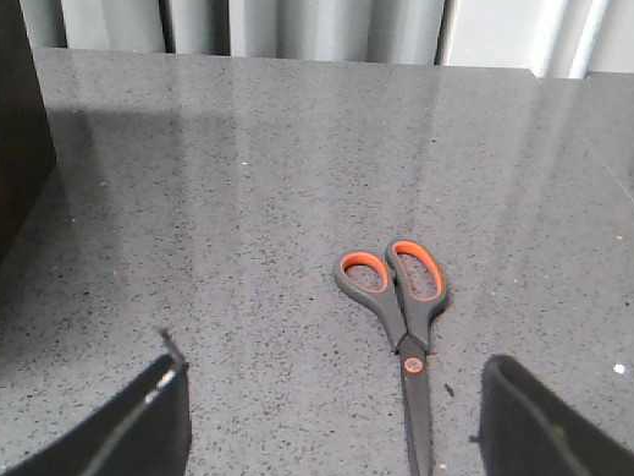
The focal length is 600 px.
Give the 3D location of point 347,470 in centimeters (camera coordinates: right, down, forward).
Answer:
(1.6, 12.0, 31.1)

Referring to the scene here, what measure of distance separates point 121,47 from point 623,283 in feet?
1.93

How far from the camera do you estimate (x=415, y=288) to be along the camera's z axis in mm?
418

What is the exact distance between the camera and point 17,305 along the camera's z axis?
390 mm

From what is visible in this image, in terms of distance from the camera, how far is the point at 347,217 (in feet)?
1.58

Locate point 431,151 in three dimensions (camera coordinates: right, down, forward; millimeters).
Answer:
(111, -84, 572)

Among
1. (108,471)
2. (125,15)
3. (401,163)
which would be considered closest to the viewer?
(108,471)

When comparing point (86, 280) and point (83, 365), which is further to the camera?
point (86, 280)

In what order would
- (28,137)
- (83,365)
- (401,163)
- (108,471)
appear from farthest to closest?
(401,163) > (28,137) > (83,365) > (108,471)

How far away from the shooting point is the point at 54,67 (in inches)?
26.16

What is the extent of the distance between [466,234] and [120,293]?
0.26m

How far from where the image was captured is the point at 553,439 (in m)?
0.08

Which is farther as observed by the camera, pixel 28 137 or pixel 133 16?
pixel 133 16

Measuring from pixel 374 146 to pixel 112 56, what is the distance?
33.4cm

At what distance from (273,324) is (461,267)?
0.489ft

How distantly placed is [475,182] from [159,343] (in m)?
0.31

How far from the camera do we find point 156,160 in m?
0.53

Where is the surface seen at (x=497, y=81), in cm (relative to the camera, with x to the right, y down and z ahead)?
(21.5, -18.6, 70.3)

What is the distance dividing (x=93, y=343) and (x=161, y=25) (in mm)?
472

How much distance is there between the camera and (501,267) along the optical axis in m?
0.44

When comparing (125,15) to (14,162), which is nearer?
(14,162)

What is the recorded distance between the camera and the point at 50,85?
63.3cm

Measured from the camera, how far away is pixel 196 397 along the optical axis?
0.34m
